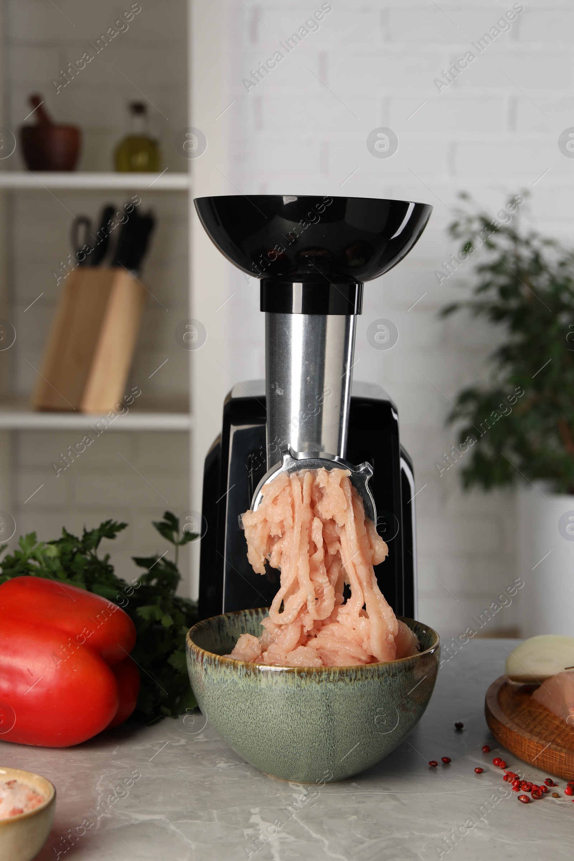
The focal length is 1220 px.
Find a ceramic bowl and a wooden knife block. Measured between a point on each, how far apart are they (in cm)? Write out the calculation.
Ceramic bowl: pixel (307, 704), depth ≈ 90.6 cm
Wooden knife block: pixel (90, 342), depth ≈ 176.9 cm
Difference across the image ≈ 44.8 cm
Depth difference = 176.9 − 90.6 = 86.3 cm
Distance = √(difference across the image² + depth difference²) = √(44.8² + 86.3²) = 97.2 cm
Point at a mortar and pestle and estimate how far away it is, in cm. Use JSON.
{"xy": [49, 141], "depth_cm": 176.9}
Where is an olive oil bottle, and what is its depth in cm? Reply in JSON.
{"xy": [138, 145], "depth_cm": 178.5}
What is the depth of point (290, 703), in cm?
90.7
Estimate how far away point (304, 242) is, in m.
0.96
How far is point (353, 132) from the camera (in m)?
1.83
